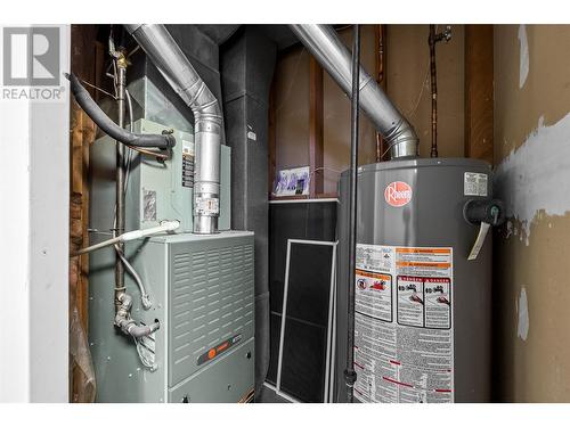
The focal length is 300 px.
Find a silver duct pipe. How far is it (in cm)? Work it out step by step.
Pixel: (201, 120)
Edge pixels: (162, 26), (217, 229)
Size in the image = √((217 − 162)² + (229 − 26)²) = 210 px
Physical size ≈ 81.2 cm
Distance = focal length × physical size / size in the image = 300 × 81.2 / 210 = 116.0 cm
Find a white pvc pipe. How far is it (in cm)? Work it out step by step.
Pixel: (132, 236)
Edge pixels: (72, 254), (179, 222)
Size in the image = √((179 − 72)² + (254 − 222)²) = 112 px
Physical size ≈ 37.7 cm
Distance = focal length × physical size / size in the image = 300 × 37.7 / 112 = 101.0 cm
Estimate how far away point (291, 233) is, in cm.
163.7
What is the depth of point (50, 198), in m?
0.592
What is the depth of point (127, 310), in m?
1.037
